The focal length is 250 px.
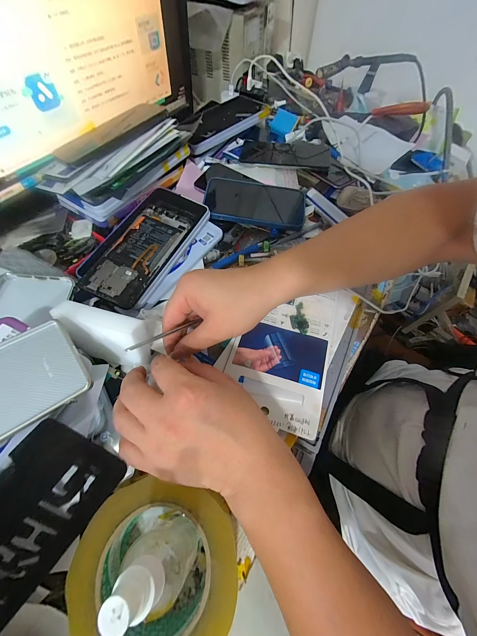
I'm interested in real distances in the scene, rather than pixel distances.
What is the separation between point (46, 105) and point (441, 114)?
31.28 inches

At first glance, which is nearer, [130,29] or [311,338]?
[311,338]

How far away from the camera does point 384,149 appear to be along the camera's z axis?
18.16 inches

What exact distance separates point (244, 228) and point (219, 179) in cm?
9.2

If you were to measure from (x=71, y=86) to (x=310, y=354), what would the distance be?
46.7cm

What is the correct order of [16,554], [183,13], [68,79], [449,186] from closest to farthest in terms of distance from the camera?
[16,554]
[449,186]
[68,79]
[183,13]

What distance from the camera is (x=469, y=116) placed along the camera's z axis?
73.6 centimetres

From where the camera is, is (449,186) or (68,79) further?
(68,79)

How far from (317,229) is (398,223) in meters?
0.171

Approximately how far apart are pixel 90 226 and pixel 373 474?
1.747 feet

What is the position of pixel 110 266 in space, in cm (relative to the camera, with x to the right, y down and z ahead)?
(-16.3, -6.6, 31.4)

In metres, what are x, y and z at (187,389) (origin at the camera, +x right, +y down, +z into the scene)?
(-0.036, 0.051, 0.176)

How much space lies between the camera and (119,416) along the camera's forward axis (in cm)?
19.0

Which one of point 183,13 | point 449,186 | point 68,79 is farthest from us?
point 183,13

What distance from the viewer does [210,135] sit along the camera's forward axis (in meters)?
0.462

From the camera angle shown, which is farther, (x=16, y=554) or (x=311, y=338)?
(x=311, y=338)

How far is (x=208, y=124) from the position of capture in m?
0.507

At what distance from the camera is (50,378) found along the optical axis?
217mm

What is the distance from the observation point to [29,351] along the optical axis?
0.221 m

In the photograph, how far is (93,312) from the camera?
253mm

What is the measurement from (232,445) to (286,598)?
100mm

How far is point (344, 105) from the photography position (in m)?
0.623

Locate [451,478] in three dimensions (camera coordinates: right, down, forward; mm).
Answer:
(219, 165, 253)
